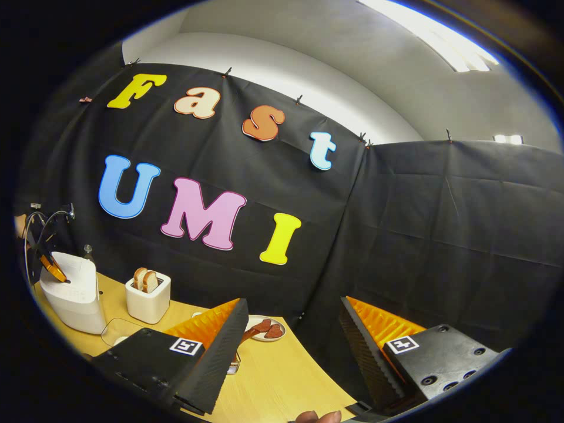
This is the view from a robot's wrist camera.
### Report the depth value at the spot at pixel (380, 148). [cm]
112.0 cm

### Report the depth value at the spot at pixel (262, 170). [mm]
931 mm

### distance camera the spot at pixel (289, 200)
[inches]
38.8 in

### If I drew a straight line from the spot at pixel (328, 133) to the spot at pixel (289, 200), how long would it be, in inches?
23.4 in

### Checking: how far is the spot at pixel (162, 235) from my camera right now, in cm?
74.3 cm

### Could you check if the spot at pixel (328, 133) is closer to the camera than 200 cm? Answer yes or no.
Yes

